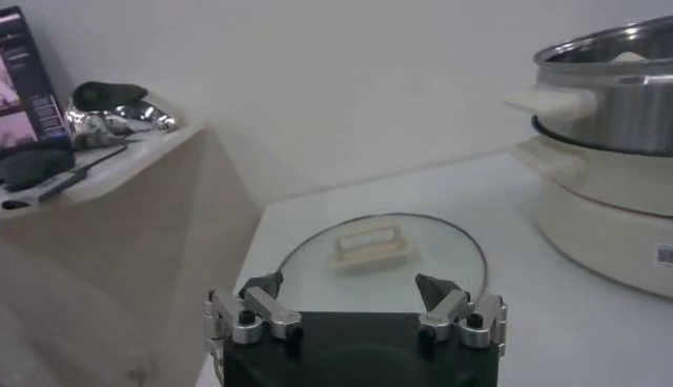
[INFO] spatial distance the cover at x=384, y=263 to pixel x=43, y=297 (millimetres): 915
[INFO] depth diff pixel x=43, y=297 - the cover at x=384, y=263 (millimetres): 398
[INFO] closest to lens, pixel x=116, y=358 or pixel x=106, y=215: pixel x=106, y=215
[INFO] farther object (pixel x=309, y=347 | pixel x=123, y=291): pixel x=123, y=291
[INFO] range to pixel x=182, y=39 (millimetres): 630
[INFO] pixel x=209, y=189 depth (millimetres): 749
